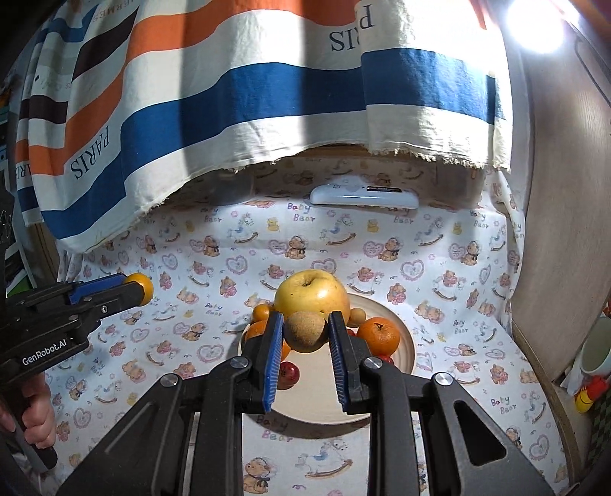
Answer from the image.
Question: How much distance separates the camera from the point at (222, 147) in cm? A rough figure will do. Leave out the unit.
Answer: 24

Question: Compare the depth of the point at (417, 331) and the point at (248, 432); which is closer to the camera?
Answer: point at (248, 432)

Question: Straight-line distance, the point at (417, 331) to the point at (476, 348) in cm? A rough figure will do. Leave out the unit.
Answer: 11

